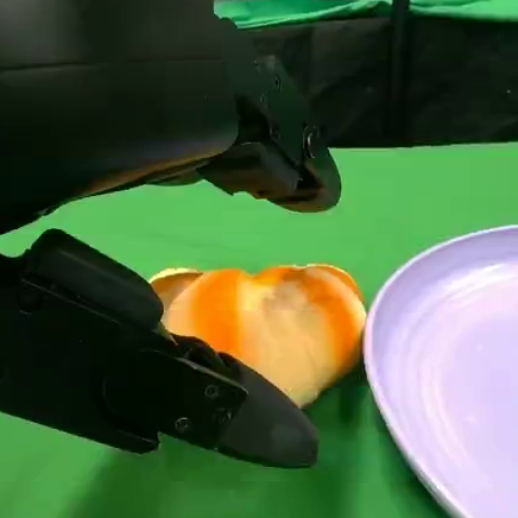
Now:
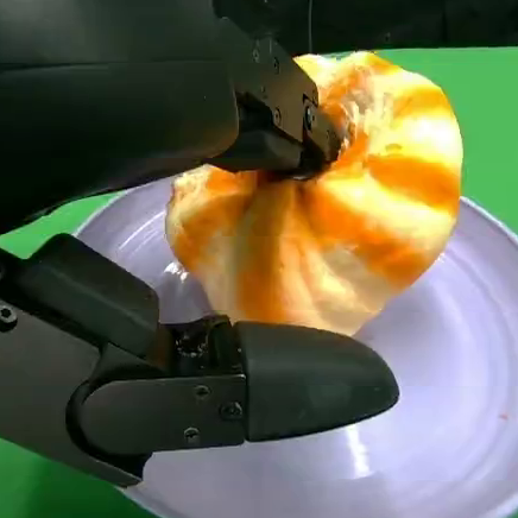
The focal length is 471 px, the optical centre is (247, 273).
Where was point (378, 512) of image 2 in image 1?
out of view
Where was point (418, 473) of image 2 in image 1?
out of view
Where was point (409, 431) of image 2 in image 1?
out of view
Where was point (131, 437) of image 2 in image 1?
on the gripper
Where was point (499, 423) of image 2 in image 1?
out of view
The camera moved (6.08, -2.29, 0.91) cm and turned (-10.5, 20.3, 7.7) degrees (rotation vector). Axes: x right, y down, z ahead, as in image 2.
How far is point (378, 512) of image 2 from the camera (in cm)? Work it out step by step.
Match in image 1: out of view, so can't triangulate
Estimated depth: about 13.6 cm
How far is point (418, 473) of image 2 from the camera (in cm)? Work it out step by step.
Match in image 1: out of view, so can't triangulate
Estimated depth: about 14.7 cm
